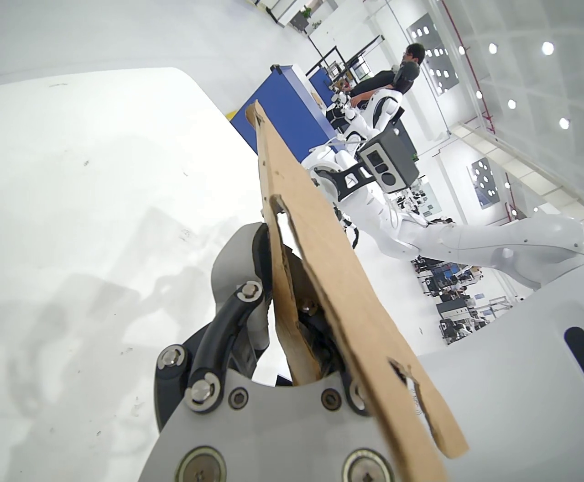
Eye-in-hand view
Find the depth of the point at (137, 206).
0.32 metres.
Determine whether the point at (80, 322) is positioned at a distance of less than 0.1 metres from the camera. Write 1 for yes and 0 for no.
0
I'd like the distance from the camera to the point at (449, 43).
4.83 metres.
